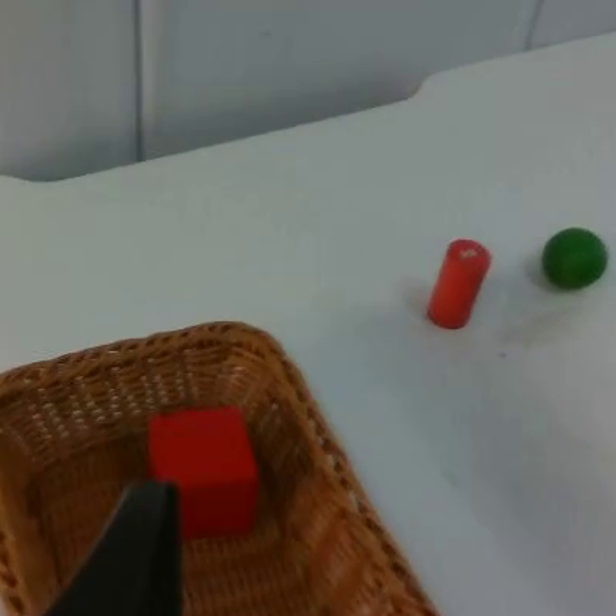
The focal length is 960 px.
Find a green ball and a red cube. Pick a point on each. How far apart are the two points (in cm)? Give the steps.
Green ball: at (574, 257), depth ~ 67.5 cm
Red cube: at (204, 469), depth ~ 48.9 cm
Gap in the image plane ~ 28.1 cm
Depth gap = 67.5 - 48.9 = 18.6 cm
Distance = sqrt(gap in the image plane**2 + depth gap**2) = sqrt(28.1**2 + 18.6**2) = 33.7 cm
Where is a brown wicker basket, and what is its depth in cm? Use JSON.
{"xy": [118, 356], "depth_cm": 54.4}
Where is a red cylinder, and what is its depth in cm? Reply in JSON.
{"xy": [458, 284], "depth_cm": 63.6}
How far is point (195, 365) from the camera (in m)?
0.566
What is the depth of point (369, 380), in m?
0.628
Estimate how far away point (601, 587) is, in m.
0.529
